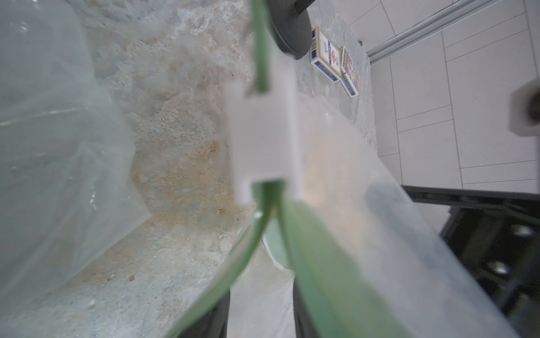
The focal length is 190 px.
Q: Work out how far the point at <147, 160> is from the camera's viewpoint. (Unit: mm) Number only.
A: 151
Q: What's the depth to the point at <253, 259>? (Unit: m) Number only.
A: 0.212
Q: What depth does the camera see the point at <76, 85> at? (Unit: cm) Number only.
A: 12.7
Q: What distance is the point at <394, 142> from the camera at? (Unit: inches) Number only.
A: 22.3
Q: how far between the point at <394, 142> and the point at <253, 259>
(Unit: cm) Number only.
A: 56.9
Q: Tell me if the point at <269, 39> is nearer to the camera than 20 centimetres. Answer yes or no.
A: no
